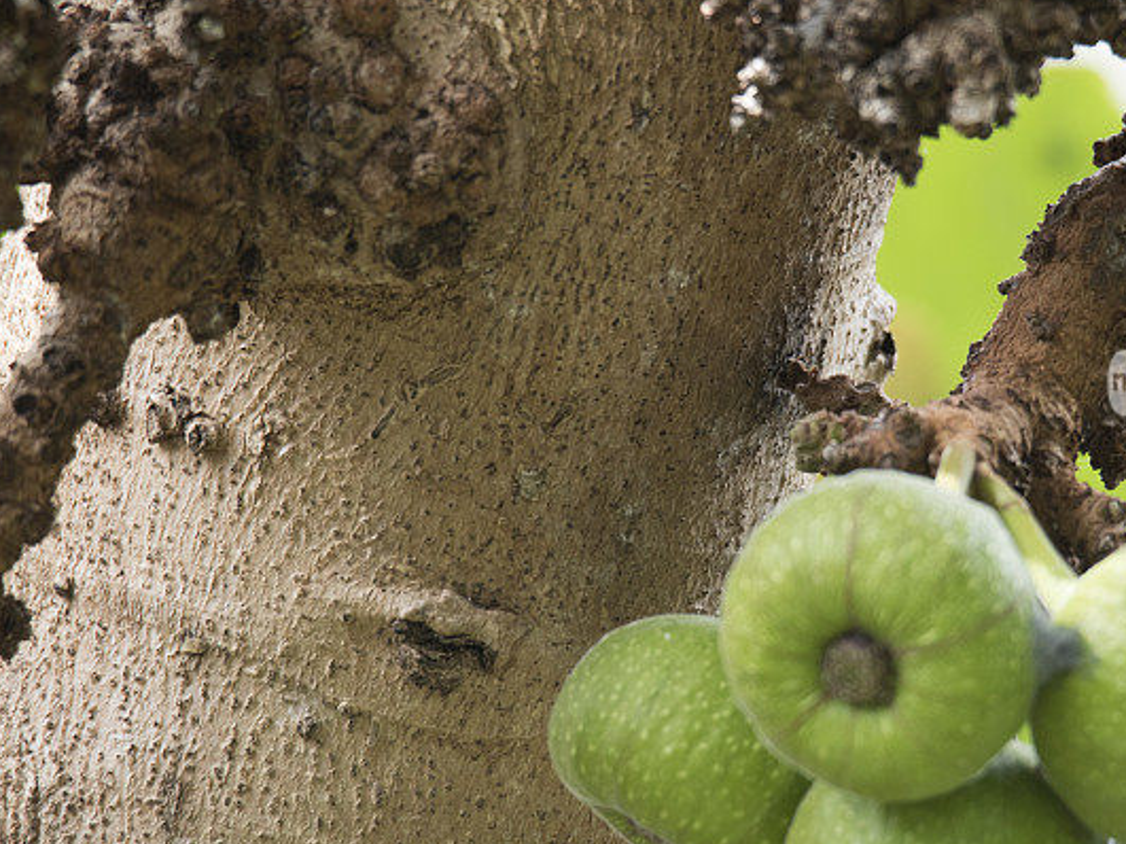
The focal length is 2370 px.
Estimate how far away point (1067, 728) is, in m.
0.288
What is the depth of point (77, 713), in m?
0.372
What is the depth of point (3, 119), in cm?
30.7
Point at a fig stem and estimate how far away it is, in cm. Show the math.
Location: (1029, 541)
Edge pixels: (984, 471), (1065, 599)
Span in pixels = √((1065 − 984)² + (599 − 471)²) = 151 px
Physical span ≈ 1.9 cm
Distance = focal length × physical span / span in pixels = 2370 × 1.9 / 151 = 29.8 cm
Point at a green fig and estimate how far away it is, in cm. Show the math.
Location: (881, 637)
Edge pixels: (804, 497), (961, 781)
Span in pixels = √((961 − 804)² + (781 − 497)²) = 325 px
Physical span ≈ 3.9 cm
Distance = focal length × physical span / span in pixels = 2370 × 3.9 / 325 = 28.4 cm
